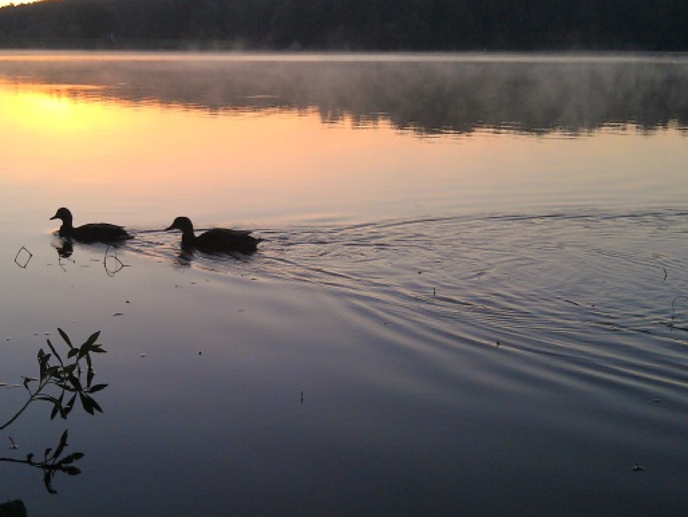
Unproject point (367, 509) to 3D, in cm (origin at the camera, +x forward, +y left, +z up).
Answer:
(560, -13, -137)

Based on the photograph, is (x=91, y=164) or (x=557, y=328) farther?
(x=91, y=164)

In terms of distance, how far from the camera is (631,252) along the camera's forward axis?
39.5ft

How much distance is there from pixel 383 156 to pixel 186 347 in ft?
41.9

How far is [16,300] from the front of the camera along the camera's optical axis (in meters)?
9.88

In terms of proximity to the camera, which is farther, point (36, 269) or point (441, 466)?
point (36, 269)

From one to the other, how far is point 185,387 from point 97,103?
91.5 feet

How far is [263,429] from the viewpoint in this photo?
22.0 ft

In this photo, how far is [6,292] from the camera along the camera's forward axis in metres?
10.2

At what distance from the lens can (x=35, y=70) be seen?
60661 mm

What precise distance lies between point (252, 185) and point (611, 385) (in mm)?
10352

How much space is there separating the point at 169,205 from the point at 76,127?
11.7 meters

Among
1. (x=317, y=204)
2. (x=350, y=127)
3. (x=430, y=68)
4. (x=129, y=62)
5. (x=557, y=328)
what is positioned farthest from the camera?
(x=129, y=62)

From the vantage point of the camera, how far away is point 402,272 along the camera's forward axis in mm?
11157

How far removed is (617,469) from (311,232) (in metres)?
7.62

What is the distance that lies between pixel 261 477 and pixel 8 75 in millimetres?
51478

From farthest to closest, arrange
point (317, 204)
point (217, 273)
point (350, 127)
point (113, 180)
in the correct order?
point (350, 127)
point (113, 180)
point (317, 204)
point (217, 273)

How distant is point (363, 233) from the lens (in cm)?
1311

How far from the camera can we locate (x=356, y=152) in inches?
841

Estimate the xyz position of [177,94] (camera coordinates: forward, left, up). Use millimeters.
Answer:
(38927, 6402, 6305)

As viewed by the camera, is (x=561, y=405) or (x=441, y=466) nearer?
(x=441, y=466)

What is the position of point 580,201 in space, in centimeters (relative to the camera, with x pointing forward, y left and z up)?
(1561, -354, 86)

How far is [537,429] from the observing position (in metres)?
6.82
